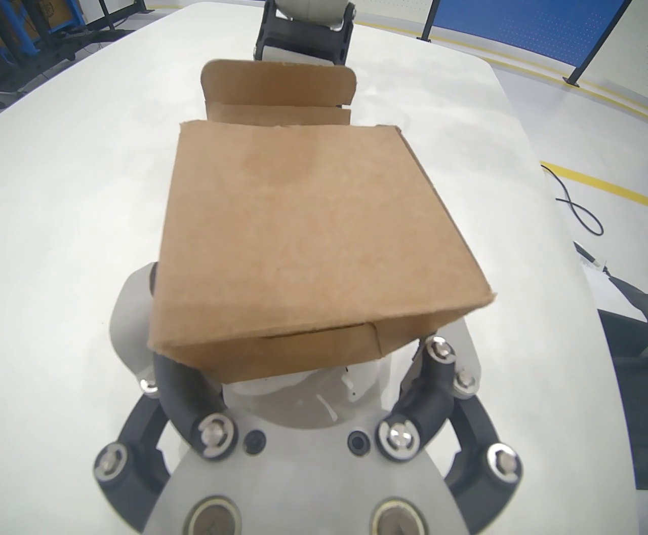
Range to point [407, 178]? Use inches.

3.2 inches from the camera.

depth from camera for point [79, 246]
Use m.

Roughly 0.152 meters from the viewpoint.

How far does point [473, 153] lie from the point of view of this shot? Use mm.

About 252 millimeters from the camera.

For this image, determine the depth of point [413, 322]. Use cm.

Looks like 6.3 centimeters.

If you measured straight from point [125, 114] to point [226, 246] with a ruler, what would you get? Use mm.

Around 280 millimeters.

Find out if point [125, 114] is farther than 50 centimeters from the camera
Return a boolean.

false

